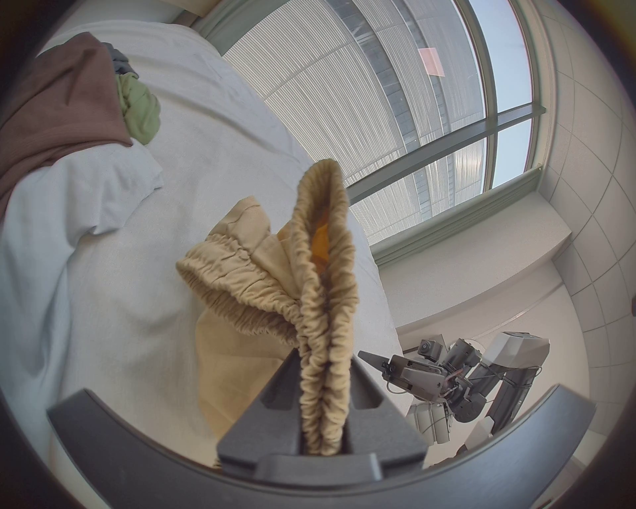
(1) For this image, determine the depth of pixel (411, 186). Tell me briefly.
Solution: Measured from the camera, pixel (411, 186) is 54.7 inches away.
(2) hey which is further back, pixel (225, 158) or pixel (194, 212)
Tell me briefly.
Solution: Looking at pixel (225, 158) and pixel (194, 212), the one further back is pixel (225, 158).
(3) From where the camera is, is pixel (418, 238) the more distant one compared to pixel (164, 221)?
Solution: Yes
